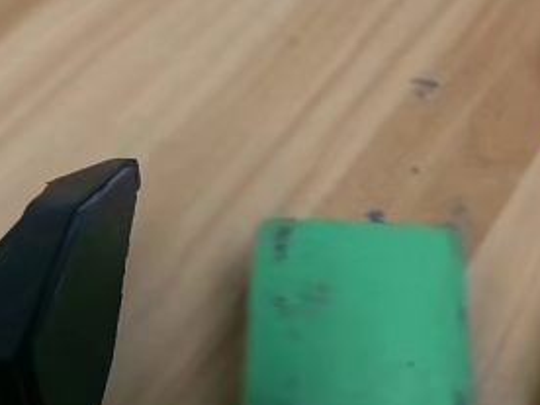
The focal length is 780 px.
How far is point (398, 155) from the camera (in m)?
0.198
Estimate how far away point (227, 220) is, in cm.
18.7
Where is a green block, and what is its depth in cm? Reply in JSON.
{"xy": [360, 325], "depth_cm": 13.5}
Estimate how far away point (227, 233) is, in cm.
18.5
